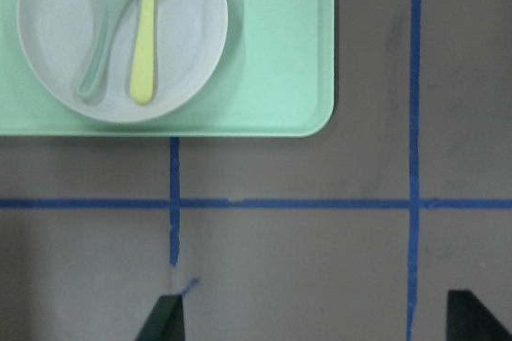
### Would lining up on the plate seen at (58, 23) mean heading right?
No

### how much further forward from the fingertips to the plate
278 mm

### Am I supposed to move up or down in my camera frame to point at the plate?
Up

